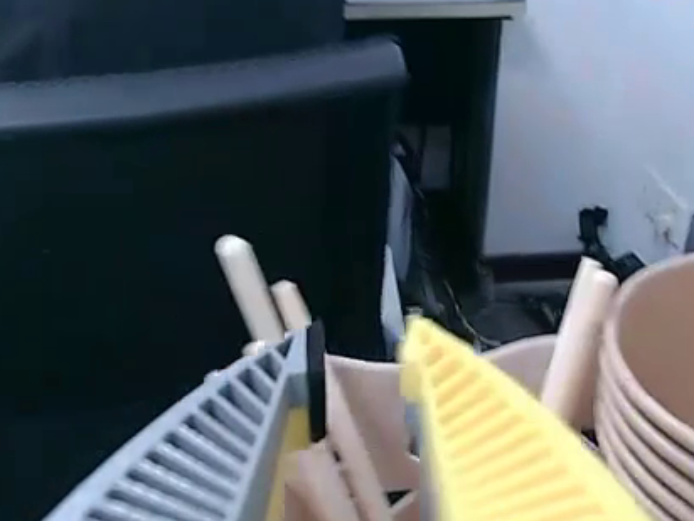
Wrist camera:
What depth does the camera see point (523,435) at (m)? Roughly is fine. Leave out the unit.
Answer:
0.1
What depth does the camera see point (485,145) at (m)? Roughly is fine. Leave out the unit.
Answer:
1.5
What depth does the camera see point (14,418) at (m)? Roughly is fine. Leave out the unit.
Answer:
0.4
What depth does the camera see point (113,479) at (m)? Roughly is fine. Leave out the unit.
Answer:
0.1
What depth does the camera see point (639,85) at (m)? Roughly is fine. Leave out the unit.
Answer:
1.3
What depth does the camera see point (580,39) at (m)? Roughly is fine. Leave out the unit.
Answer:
1.4
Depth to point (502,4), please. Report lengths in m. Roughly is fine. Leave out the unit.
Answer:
1.3
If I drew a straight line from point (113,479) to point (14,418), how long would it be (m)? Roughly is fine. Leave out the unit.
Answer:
0.3
